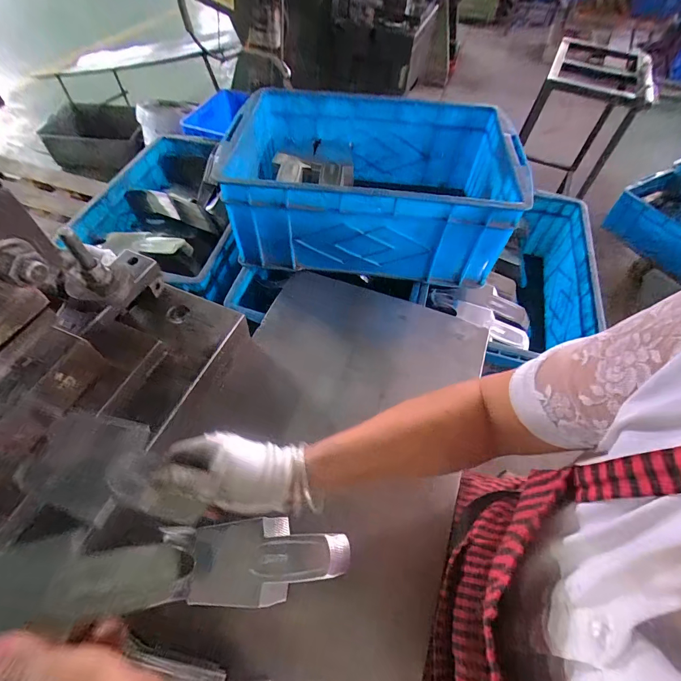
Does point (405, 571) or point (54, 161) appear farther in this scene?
point (54, 161)

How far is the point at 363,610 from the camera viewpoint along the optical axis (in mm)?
397

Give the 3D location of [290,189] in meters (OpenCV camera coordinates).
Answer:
(-0.069, -0.209, 0.488)

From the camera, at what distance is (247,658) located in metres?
0.35

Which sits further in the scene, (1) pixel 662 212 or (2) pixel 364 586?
(1) pixel 662 212

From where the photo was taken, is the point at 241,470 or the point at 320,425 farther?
the point at 320,425

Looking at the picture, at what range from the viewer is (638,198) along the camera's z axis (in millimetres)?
1358

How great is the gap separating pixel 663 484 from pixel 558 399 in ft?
0.29

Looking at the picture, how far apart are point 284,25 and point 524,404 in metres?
1.57

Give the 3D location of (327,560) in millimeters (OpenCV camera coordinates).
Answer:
(-14, 229, 367)

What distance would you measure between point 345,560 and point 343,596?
0.163ft

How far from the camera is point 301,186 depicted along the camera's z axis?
1.586 ft

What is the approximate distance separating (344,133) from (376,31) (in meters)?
0.72

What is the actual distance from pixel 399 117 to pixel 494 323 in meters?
0.42

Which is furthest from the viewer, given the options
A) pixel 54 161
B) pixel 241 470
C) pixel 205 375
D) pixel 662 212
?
pixel 54 161

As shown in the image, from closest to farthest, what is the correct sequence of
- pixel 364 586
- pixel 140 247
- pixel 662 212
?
pixel 364 586 → pixel 140 247 → pixel 662 212

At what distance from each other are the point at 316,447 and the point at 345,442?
0.03 meters

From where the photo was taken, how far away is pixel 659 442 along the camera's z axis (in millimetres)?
187

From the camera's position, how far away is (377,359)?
1.801ft

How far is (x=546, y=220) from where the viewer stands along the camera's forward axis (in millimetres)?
804

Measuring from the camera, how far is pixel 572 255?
732 millimetres

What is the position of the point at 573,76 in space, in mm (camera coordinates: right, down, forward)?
(815, -924, 1230)

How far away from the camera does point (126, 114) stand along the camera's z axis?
203.2 centimetres
